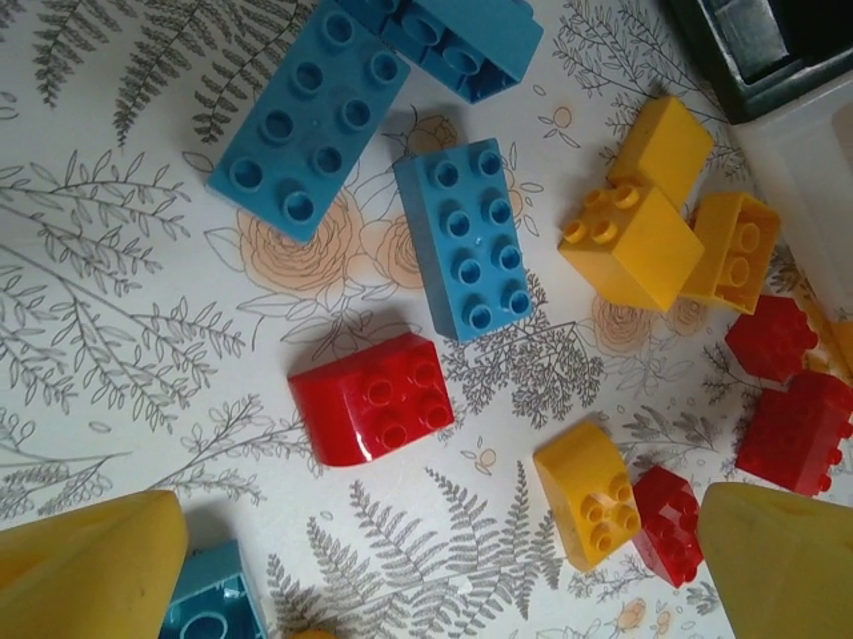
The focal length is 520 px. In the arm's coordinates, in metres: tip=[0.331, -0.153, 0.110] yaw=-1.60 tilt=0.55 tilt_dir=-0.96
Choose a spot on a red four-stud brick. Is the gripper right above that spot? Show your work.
Red four-stud brick: pixel (371, 401)
Where the gripper would land: (328, 401)
Gap right in the picture ≈ 0.011 m
Gap up in the picture ≈ -0.001 m
Picture right, in the arm's axes = (cos(yaw), sin(yaw)) = (cos(-1.60), sin(-1.60)) = (-0.029, -1.000)
Picture up, in the arm's axes = (-sin(yaw), cos(yaw)) = (1.000, -0.029)
Move = gap right · picture right + gap up · picture up = 0.011 · (-0.029, -1.000) + (-0.001) · (1.000, -0.029) = (-0.001, -0.011) m
Target = tip + move = (0.331, -0.153) + (-0.001, -0.011) = (0.330, -0.164) m
Distance to move = √((-0.001)² + (-0.011)²) = 0.011 m
Lined up (within 0.02 m)? 0.011 < 0.02, so yes
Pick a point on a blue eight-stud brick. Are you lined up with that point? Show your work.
Blue eight-stud brick: pixel (465, 240)
Where the gripper would land: (328, 401)
Gap right in the picture ≈ 0.047 m
Gap up in the picture ≈ 0.049 m
Picture right, in the arm's axes = (cos(yaw), sin(yaw)) = (cos(-1.60), sin(-1.60)) = (-0.029, -1.000)
Picture up, in the arm's axes = (-sin(yaw), cos(yaw)) = (1.000, -0.029)
Move = gap right · picture right + gap up · picture up = 0.047 · (-0.029, -1.000) + 0.049 · (1.000, -0.029) = (0.048, -0.048) m
Target = tip + move = (0.331, -0.153) + (0.048, -0.048) = (0.379, -0.201) m
Distance to move = √(0.048² + (-0.048)²) = 0.068 m
Lined up (within 0.02 m)? 0.068 ≥ 0.02, so no
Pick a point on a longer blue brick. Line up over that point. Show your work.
Longer blue brick: pixel (309, 119)
Where the gripper would land: (328, 401)
Gap right in the picture ≈ -0.003 m
Gap up in the picture ≈ 0.084 m
Picture right, in the arm's axes = (cos(yaw), sin(yaw)) = (cos(-1.60), sin(-1.60)) = (-0.029, -1.000)
Picture up, in the arm's axes = (-sin(yaw), cos(yaw)) = (1.000, -0.029)
Move = gap right · picture right + gap up · picture up = -0.003 · (-0.029, -1.000) + 0.084 · (1.000, -0.029) = (0.084, 0.001) m
Target = tip + move = (0.331, -0.153) + (0.084, 0.001) = (0.415, -0.152) m
Distance to move = √(0.084² + 0.001²) = 0.084 m
Lined up before the move (within 0.02 m)? 0.084 ≥ 0.02, so no
